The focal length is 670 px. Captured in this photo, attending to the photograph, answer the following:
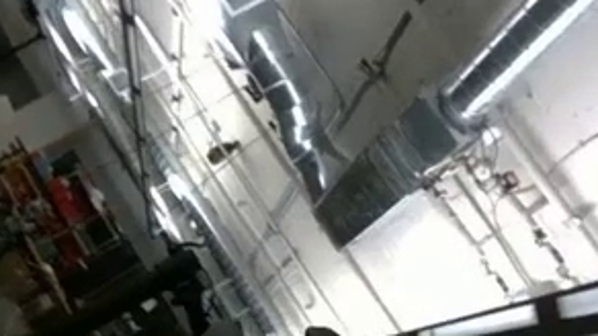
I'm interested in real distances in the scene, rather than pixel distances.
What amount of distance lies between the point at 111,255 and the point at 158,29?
1765 millimetres

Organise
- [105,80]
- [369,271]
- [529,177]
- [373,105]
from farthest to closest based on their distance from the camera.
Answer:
[105,80] > [369,271] > [373,105] > [529,177]

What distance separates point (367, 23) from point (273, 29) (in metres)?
0.700

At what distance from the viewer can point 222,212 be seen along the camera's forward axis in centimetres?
535.6

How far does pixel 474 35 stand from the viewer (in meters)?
2.927

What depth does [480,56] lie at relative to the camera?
253.2 cm

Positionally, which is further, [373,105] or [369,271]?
[369,271]

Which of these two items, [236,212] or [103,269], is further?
[236,212]

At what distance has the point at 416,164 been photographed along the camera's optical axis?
3100 mm

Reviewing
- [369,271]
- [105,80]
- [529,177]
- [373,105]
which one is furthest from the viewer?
[105,80]

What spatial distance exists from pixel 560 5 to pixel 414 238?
6.462ft

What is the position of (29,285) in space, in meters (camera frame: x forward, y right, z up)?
(4.551, -1.947, -0.842)

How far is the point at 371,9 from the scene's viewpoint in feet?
11.122

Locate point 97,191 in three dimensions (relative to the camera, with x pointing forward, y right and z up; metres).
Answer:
(4.947, -1.546, -0.176)

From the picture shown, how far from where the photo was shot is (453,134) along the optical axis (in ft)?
9.303

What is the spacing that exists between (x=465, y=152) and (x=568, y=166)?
49.7cm

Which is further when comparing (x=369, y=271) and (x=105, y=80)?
(x=105, y=80)

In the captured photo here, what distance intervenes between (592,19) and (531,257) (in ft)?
3.826

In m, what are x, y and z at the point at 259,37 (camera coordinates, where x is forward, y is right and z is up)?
(3.913, -0.243, 0.741)

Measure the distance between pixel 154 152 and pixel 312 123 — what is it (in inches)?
69.21

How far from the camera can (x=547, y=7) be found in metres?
2.173

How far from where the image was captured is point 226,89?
5.032m

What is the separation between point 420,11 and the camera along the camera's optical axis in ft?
10.178
